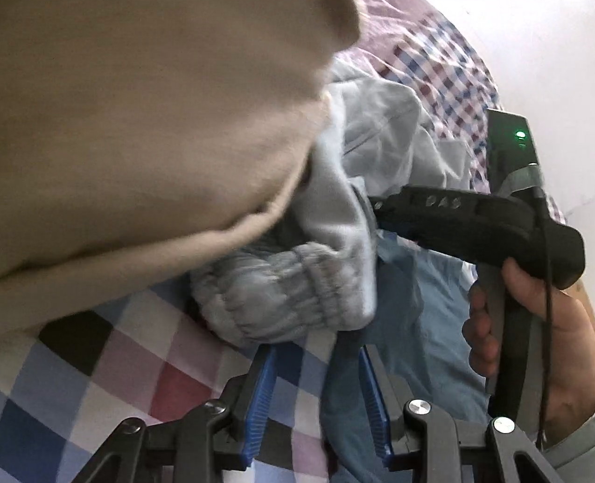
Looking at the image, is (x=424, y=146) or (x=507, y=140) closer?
(x=507, y=140)

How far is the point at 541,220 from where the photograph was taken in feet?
0.366

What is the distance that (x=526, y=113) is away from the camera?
2.755 ft

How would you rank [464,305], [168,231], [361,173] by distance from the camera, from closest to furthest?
[168,231] < [361,173] < [464,305]

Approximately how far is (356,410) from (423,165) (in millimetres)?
278

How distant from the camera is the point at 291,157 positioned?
102 mm

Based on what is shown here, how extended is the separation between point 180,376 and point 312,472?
7.9 centimetres

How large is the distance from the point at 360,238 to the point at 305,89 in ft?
0.224

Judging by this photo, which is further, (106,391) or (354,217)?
(354,217)

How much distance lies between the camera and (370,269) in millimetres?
128

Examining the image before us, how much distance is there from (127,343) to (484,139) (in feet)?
2.777

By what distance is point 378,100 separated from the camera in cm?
24.5

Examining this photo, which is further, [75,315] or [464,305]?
[464,305]

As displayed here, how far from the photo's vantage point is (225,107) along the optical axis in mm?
59

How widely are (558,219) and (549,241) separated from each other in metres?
0.909

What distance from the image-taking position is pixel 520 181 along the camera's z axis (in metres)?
0.123

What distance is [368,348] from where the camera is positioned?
0.110 m

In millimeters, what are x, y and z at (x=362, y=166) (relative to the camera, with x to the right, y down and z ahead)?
(51, -62, 223)

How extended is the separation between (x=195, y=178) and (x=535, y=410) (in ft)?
0.652

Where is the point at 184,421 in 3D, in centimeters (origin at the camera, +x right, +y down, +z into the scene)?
(-3.4, 5.0, 6.6)

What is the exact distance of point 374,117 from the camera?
23.7 cm

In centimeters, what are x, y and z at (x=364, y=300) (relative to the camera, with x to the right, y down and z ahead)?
(3.0, 2.6, 12.3)

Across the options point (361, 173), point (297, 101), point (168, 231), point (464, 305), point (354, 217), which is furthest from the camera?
point (464, 305)
